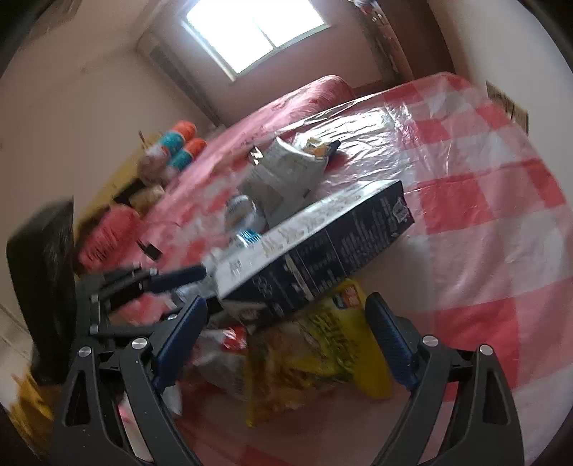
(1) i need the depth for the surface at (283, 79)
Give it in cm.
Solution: 212.3 cm
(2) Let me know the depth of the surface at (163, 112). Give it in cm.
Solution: 226.4 cm
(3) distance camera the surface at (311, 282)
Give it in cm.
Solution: 11.5 cm
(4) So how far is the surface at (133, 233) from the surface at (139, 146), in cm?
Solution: 129.9 cm
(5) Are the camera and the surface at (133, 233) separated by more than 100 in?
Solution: no
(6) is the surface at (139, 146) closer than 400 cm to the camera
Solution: yes
